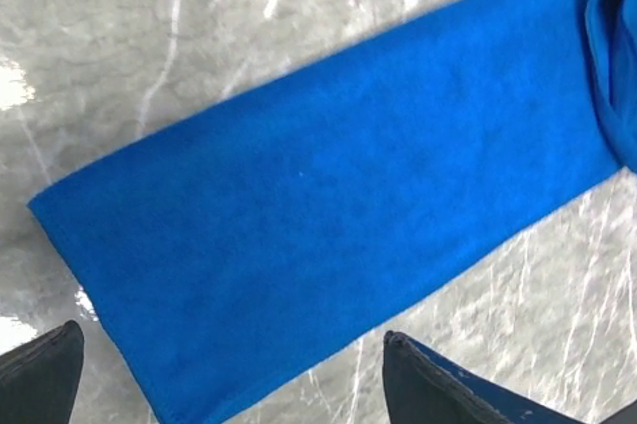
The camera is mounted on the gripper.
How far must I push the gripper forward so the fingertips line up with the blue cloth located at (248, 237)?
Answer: About 0.105 m.
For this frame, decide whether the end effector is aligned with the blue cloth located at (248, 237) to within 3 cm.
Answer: no
